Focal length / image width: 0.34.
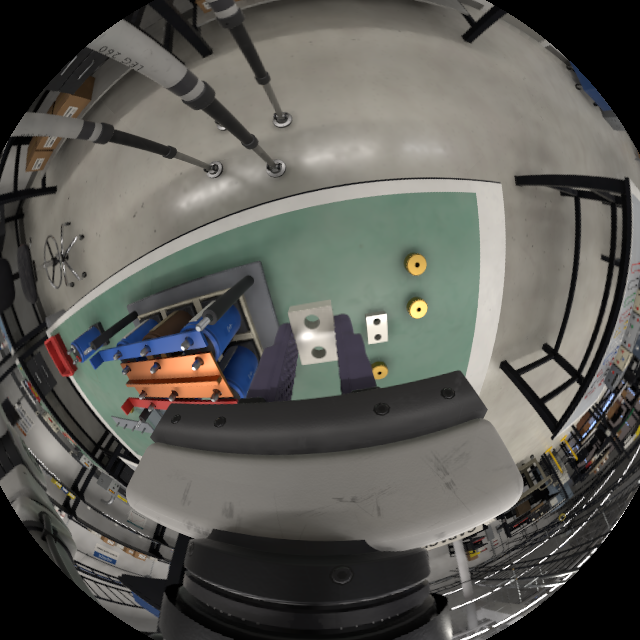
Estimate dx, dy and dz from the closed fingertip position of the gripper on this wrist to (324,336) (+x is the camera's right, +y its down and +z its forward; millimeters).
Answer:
(6, 3, -10)

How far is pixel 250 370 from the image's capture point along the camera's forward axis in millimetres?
259

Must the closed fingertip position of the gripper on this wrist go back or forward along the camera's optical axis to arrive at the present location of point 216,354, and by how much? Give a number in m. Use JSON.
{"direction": "forward", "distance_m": 0.047}

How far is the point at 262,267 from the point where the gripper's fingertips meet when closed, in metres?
0.139

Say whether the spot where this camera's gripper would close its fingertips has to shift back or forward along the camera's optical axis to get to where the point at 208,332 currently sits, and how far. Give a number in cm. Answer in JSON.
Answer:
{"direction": "forward", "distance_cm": 3.8}

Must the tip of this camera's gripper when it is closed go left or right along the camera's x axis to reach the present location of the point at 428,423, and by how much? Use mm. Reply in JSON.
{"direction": "right", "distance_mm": 31}

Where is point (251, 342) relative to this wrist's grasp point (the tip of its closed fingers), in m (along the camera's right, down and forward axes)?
(-0.088, 0.022, 0.125)

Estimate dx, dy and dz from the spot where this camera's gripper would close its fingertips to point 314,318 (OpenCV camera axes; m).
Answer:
(-0.004, -0.010, 0.135)

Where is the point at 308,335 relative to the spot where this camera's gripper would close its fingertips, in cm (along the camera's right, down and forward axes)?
(-0.5, 0.3, -1.0)

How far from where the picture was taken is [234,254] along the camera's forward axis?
0.820 feet

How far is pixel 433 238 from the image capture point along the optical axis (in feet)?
0.775

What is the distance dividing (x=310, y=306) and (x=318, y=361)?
41mm

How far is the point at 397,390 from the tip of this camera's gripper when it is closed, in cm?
9.7

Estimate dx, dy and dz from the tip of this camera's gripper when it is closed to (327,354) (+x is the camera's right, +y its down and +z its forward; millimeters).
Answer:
(8, 16, -3)

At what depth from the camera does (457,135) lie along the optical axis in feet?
2.345

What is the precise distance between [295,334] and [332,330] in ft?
0.080

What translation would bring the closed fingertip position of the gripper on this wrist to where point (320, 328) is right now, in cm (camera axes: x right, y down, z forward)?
(0.3, -0.2, -1.2)

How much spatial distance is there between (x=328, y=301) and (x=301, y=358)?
0.045 meters

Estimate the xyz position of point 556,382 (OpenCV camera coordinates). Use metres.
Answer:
(3.248, 0.858, 1.598)

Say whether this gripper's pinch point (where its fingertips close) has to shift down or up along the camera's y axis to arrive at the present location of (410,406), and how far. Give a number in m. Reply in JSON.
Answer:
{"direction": "down", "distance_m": 0.017}
